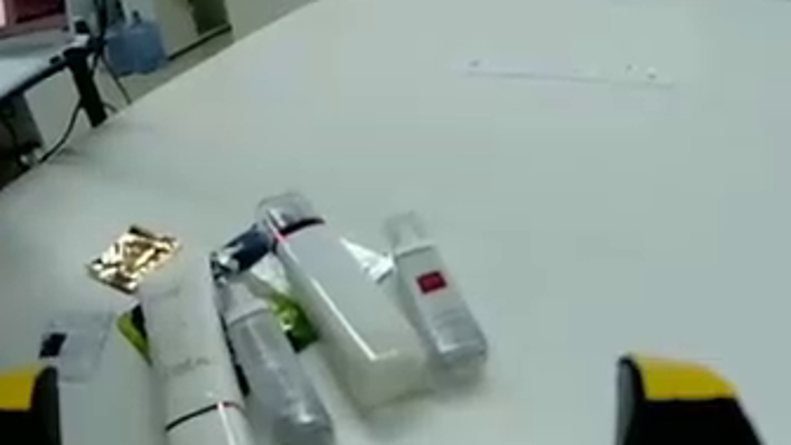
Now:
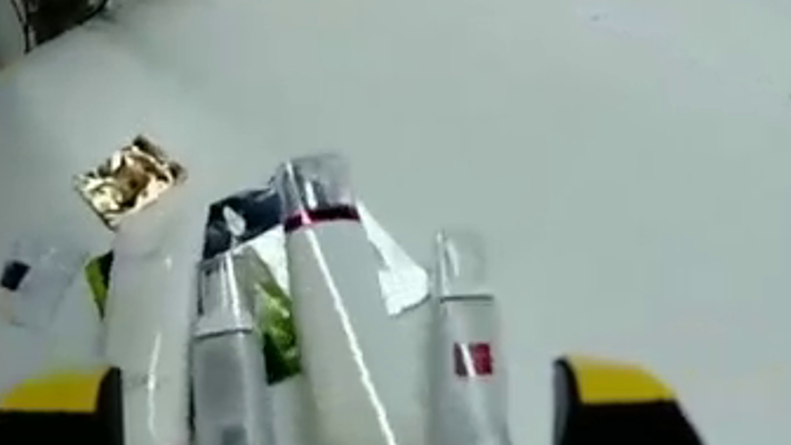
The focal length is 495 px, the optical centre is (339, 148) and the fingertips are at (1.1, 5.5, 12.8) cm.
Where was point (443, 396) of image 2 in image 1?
[418, 312]
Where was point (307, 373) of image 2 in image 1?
[321, 336]
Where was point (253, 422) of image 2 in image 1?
[287, 361]
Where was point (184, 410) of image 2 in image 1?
[232, 371]
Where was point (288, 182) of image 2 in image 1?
[265, 221]
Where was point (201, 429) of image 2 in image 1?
[250, 378]
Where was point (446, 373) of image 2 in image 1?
[414, 297]
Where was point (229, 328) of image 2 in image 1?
[250, 312]
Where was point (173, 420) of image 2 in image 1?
[224, 380]
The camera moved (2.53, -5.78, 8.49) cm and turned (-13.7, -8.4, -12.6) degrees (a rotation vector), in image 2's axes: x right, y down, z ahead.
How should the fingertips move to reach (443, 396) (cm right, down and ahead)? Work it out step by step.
In image 1: (418, 312)
Lens distortion: too large to triangulate
Depth ≈ 16.4 cm
Right of the camera ≈ 3.9 cm
Down from the camera ≈ 9.2 cm
Offset = (right, down, depth) − fingertips = (3.9, 9.2, 16.4) − (1.1, 5.5, 12.8) = (2.8, 3.7, 3.6) cm
Would closing now pinch that exact spot? no
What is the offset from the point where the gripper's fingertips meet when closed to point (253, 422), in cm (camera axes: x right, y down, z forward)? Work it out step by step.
In image 1: (287, 361)
Lens distortion: too large to triangulate
Depth ≈ 16.2 cm
Right of the camera ≈ -3.2 cm
Down from the camera ≈ 10.2 cm
Offset = (right, down, depth) − fingertips = (-3.2, 10.2, 16.2) − (1.1, 5.5, 12.8) = (-4.3, 4.7, 3.4) cm
Would closing now pinch that exact spot? no
